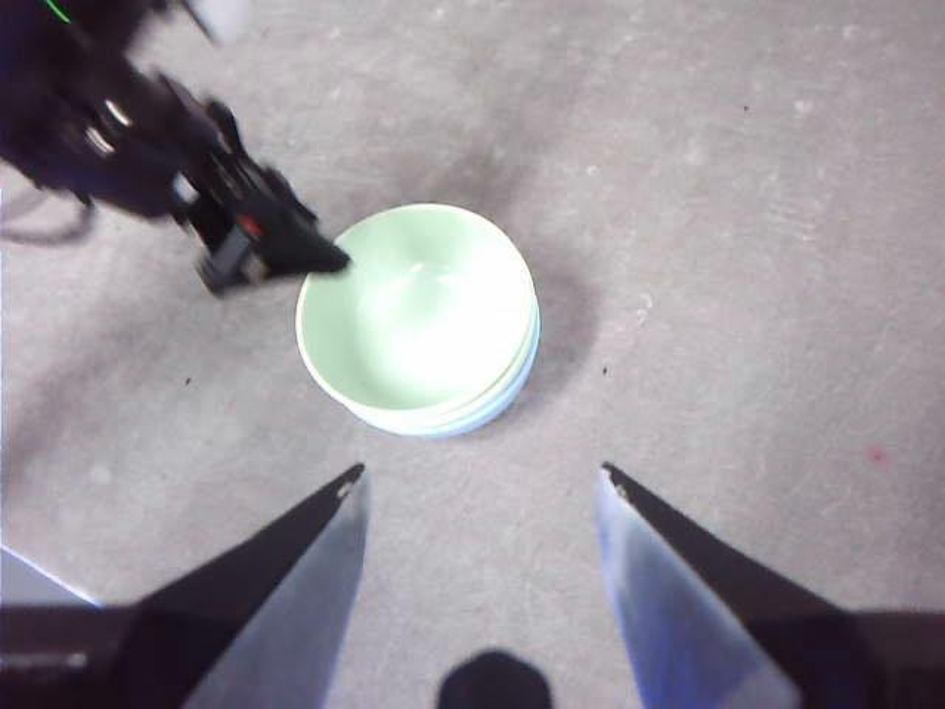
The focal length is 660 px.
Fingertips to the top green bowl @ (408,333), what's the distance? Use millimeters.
about 317 mm

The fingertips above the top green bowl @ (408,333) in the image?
no

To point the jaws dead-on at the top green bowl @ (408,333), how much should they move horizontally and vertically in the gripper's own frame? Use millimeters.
50 mm left / 76 mm down

